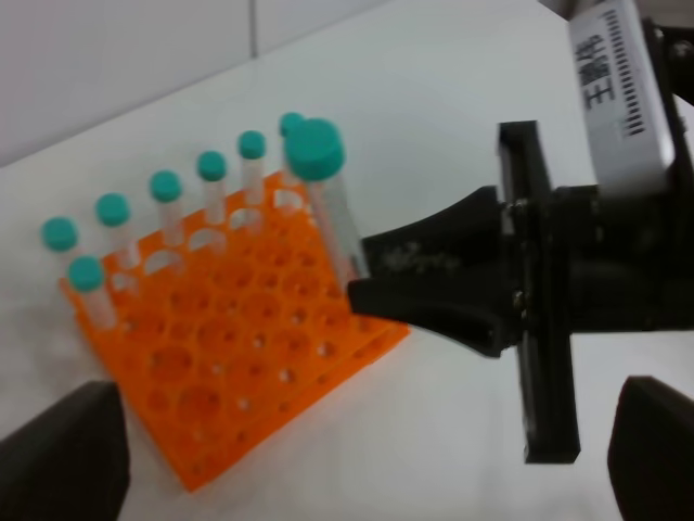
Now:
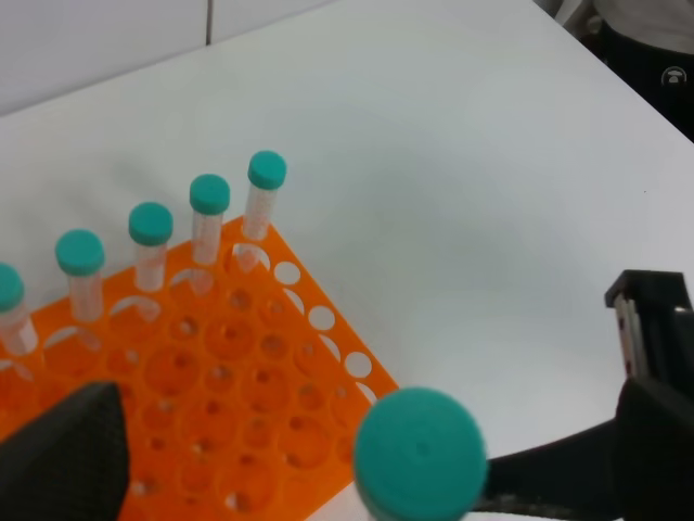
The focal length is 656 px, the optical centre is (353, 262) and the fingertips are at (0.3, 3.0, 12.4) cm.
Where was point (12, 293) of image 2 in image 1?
[120, 211]
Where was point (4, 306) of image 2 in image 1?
[116, 220]
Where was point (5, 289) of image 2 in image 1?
[115, 208]
